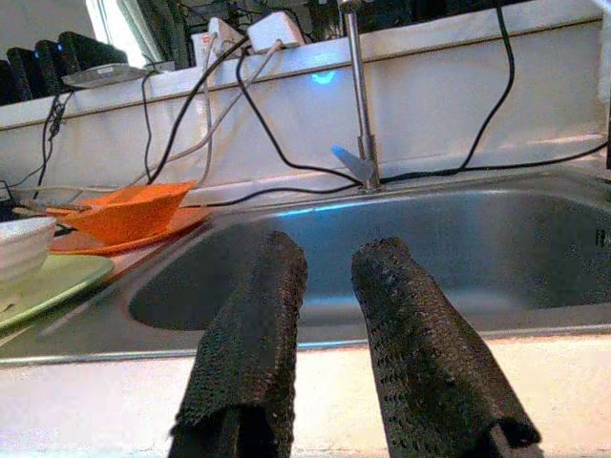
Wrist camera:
What distance separates the surface at (x=76, y=359) from the camera? Roughly is fine.
Answer: 23 centimeters
How distant is the surface at (x=31, y=362) from the surface at (x=92, y=370)? Roughly is fine.
Answer: 5 centimeters
Find the distance between the surface at (x=291, y=383) and the camera. Roughly is fine.
Answer: 6 centimeters
Distance of the surface at (x=31, y=362) from the lens? Roughly is fine.
Answer: 23 centimeters
